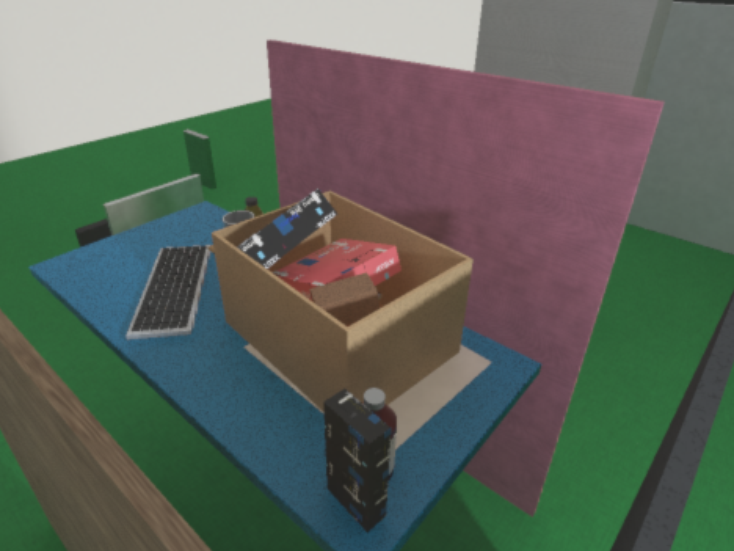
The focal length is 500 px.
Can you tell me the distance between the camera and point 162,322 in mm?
1061

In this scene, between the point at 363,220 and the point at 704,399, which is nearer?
the point at 704,399

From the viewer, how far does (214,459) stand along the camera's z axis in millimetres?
1837

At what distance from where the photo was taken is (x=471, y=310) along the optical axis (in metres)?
1.478

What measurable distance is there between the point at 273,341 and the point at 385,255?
263 mm

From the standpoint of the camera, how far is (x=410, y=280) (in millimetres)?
1044

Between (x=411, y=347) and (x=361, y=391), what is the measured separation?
12.1 centimetres

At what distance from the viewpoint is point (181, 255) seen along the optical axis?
129.0cm

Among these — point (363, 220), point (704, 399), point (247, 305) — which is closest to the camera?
point (704, 399)

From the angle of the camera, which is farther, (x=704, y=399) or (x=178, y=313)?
(x=178, y=313)

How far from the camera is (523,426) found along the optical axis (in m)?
1.538

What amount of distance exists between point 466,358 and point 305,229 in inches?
16.09

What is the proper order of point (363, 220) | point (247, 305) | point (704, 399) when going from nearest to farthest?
point (704, 399) < point (247, 305) < point (363, 220)

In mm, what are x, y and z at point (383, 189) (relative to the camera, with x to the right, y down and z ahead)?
(49, -259, 1503)

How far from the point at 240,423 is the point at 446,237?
0.795 m

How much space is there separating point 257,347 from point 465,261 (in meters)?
0.441

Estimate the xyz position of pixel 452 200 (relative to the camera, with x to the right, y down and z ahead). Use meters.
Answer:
(0.230, -0.203, 1.356)

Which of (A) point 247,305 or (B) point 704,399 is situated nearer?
(B) point 704,399

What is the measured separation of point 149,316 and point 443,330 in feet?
2.043

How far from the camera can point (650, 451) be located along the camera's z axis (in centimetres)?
190.5

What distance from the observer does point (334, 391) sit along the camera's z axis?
0.831 m

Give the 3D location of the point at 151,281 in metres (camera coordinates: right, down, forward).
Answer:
(-0.512, 0.015, 1.187)

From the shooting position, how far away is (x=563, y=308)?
1276 millimetres
